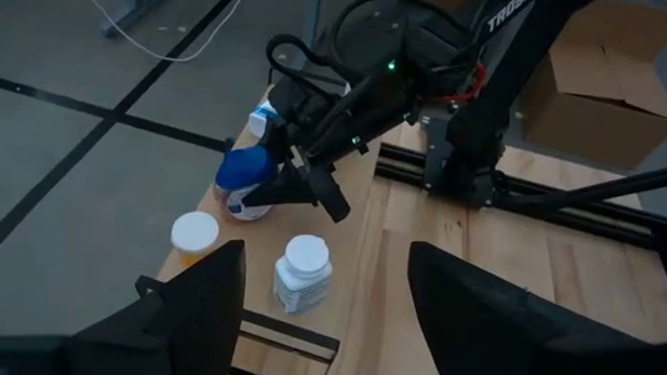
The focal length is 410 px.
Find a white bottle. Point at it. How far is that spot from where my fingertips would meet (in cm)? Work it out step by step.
Where the fingertips would meet: pixel (335, 263), depth: about 11.0 cm
White bottle: pixel (304, 269), depth: about 35.5 cm
Forward = object depth - fingertip depth = 35.5 - 11.0 = 24.5 cm
Right of the fingertips: about -0.4 cm
Down from the fingertips: about 4.8 cm
Distance = sqrt(forward^2 + right^2 + down^2) = sqrt(24.5^2 + (-0.4)^2 + 4.8^2) = 25.0 cm
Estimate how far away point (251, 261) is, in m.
0.45
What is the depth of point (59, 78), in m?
2.20
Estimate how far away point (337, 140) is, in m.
0.41
